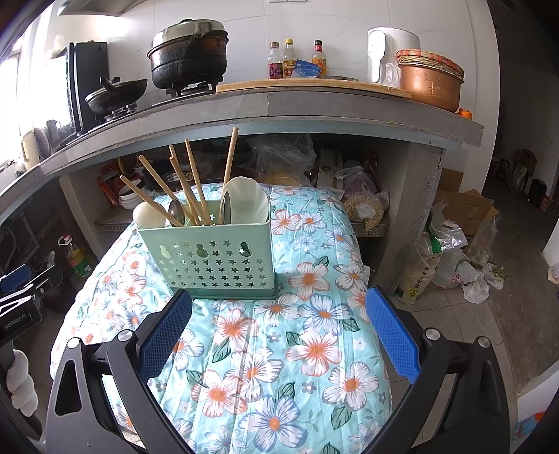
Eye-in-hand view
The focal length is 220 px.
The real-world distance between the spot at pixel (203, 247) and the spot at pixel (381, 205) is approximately 24.1 inches.
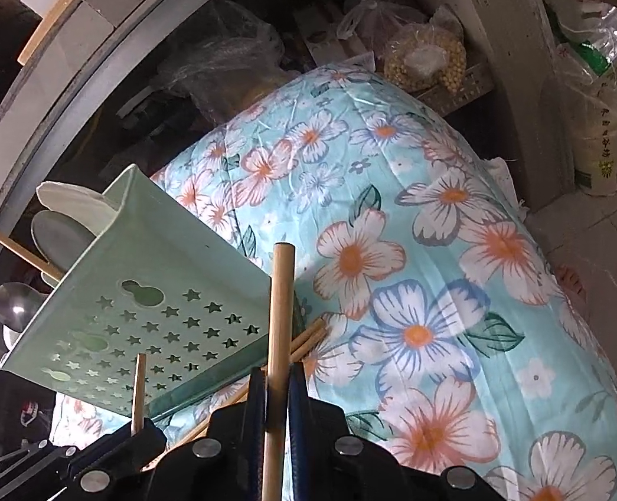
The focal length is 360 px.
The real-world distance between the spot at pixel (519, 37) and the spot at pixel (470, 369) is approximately 21.1 inches.
